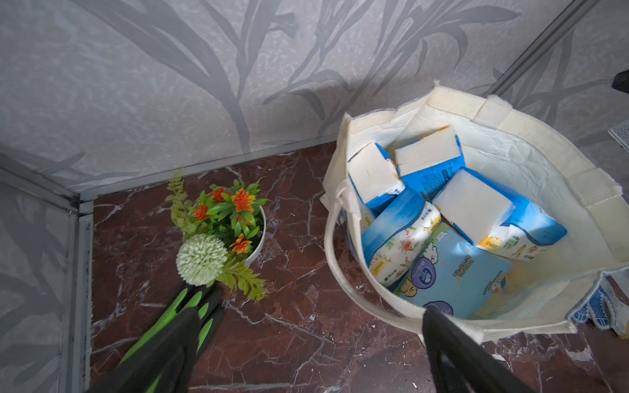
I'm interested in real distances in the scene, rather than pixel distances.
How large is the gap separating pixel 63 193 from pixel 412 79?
2.719ft

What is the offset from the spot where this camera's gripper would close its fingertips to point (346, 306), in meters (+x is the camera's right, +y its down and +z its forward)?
(0.067, 0.159, 0.350)

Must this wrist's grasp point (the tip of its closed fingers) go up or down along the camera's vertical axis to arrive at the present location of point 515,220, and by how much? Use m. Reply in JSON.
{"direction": "up", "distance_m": 0.022}

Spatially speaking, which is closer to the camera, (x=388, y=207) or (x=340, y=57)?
(x=388, y=207)

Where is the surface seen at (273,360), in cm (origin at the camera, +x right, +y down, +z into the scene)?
(-7.2, 27.8, 39.6)

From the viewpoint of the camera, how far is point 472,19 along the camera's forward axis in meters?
0.474

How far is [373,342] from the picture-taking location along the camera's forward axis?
0.425m

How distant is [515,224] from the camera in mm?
273

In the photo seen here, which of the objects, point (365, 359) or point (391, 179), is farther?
point (365, 359)

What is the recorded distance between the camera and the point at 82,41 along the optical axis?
279 mm

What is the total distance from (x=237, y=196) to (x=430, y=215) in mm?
271

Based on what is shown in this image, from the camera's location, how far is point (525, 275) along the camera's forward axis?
0.323 metres

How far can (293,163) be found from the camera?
0.560 m

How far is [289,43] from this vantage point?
14.88 inches

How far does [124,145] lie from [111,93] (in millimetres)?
118

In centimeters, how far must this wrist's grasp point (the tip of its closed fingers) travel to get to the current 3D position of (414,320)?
18.2

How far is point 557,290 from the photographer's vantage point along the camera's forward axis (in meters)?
0.238

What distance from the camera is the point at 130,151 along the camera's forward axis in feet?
1.471

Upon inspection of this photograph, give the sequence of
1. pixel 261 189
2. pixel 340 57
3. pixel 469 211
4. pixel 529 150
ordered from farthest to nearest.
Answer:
pixel 261 189, pixel 340 57, pixel 529 150, pixel 469 211

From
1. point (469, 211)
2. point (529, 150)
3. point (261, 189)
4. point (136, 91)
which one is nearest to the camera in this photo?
point (469, 211)

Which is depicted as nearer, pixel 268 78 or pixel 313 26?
pixel 313 26

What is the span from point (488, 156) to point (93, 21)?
57.1 cm

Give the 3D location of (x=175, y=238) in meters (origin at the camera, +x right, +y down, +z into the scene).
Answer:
(-0.285, 0.084, 0.456)

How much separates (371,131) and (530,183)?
24.6cm

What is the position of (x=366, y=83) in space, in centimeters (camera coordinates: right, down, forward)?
(12.7, -24.9, 52.3)

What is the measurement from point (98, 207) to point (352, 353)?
0.584 m

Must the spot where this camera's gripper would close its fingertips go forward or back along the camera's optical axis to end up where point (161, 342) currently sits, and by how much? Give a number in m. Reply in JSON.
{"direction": "back", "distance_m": 0.022}
